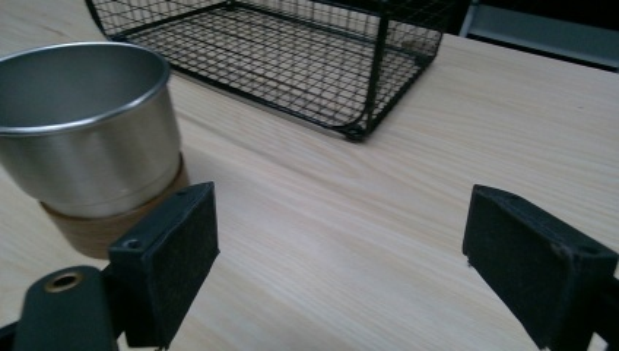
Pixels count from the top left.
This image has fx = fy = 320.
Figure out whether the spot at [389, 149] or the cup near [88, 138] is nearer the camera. It's the cup near [88, 138].
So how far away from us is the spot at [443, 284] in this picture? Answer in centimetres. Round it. 16 centimetres, roughly.
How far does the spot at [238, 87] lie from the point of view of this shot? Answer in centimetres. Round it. 30 centimetres.
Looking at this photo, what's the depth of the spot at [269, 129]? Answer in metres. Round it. Close to 0.26 metres.
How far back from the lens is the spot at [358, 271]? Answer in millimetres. Approximately 168 millimetres.
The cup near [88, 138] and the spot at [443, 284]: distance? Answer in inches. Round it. Best guess: 7 inches.
